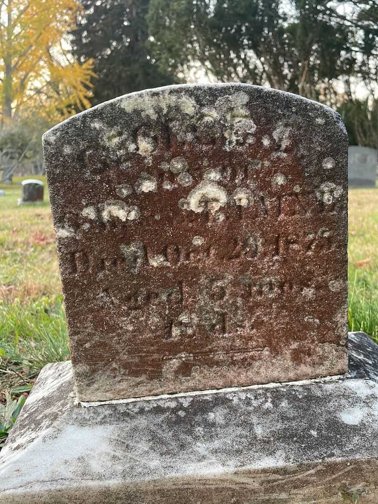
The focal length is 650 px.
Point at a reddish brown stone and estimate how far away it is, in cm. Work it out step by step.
Pixel: (200, 238)
Edge pixels: (177, 389), (225, 84)
Span in pixels = √((225 − 177)² + (389 − 84)²) = 309 px
Physical span ≈ 45.0 cm
Depth = focal length × physical span ÷ span in pixels = 650 × 45.0 ÷ 309 = 94.7 cm
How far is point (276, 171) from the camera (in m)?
0.931
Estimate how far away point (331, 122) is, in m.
0.925
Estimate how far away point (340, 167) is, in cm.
93.6
